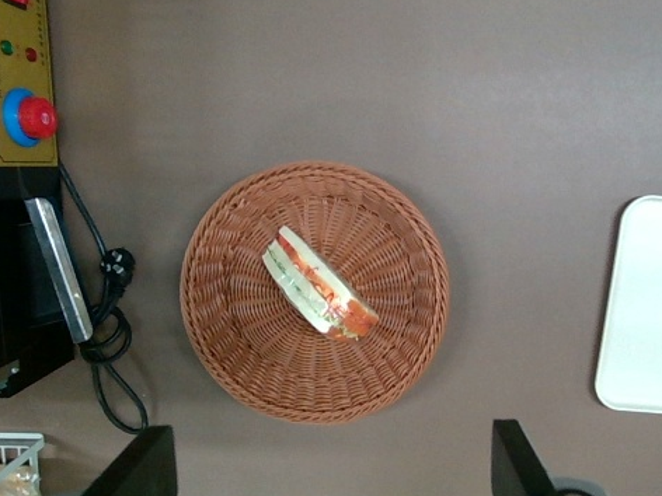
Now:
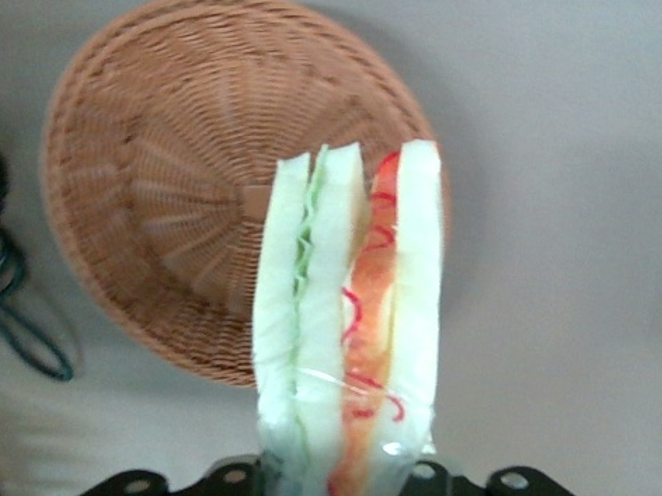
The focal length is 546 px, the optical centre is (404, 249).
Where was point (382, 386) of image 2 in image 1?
moved
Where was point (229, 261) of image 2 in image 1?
[291, 333]
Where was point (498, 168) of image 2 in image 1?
[475, 271]
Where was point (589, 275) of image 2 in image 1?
[534, 342]
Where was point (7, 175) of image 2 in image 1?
[134, 272]
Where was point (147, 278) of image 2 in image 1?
[232, 343]
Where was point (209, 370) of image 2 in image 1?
[275, 409]
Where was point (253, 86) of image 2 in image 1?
[325, 216]
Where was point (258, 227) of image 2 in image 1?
hidden
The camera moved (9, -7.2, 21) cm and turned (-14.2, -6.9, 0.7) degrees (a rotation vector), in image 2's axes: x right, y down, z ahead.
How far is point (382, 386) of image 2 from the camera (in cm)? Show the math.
In image 1: it moved, so can't triangulate
Estimated depth ≈ 11.7 cm
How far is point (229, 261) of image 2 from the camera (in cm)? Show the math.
In image 1: (291, 333)
Lens distortion: small
Corrected for the turn = (291, 333) rotated by (14.2, 6.9, -0.7) degrees = (359, 197)
Parallax in x = 359 - 229 = 130 px
Pixels from centre = 359 - 404 = -45 px
Depth = (focal length · move right - pixels from centre · move ahead) / parallax = (546 · 9 - (-45) · 21) / 130 = (4914 - (-945)) / 130 = 5859 / 130 = 45.1 cm
